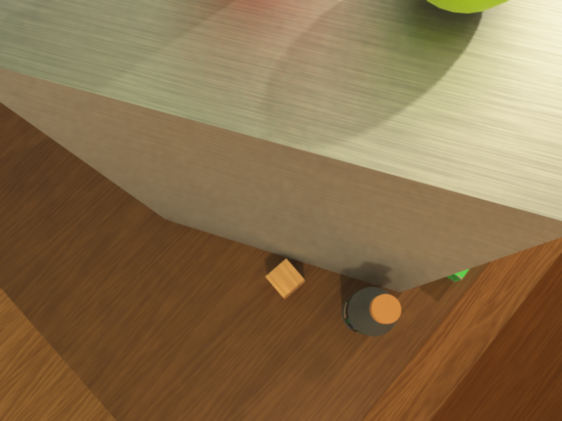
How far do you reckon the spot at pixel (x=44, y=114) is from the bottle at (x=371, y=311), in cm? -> 35.1
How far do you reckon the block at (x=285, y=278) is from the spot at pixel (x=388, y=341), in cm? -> 18.5
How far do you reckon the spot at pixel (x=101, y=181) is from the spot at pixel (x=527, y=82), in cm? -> 68.4
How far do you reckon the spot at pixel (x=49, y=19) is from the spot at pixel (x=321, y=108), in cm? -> 18.3
